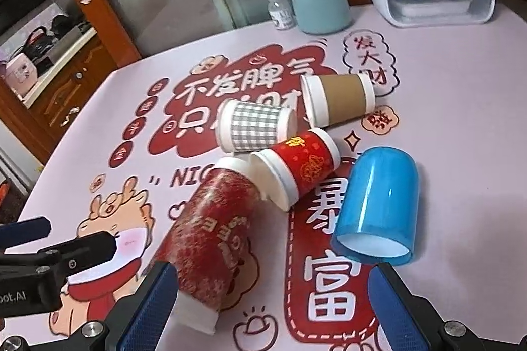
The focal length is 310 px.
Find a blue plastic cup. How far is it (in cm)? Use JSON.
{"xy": [374, 228], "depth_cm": 23.6}
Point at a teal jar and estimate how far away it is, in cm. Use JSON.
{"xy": [321, 9], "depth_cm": 52.1}
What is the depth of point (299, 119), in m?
0.433
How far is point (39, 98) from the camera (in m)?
1.219
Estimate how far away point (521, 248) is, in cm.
23.4
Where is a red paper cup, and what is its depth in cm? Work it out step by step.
Position in the image: (288, 169)
Edges: (286, 141), (307, 192)
Apparent size = √((307 - 286)² + (192 - 141)²) = 55 px
Actual size ≈ 5.8 cm
Distance from the camera = focal length · actual size / apparent size = 310 · 5.8 / 55 = 32.7 cm
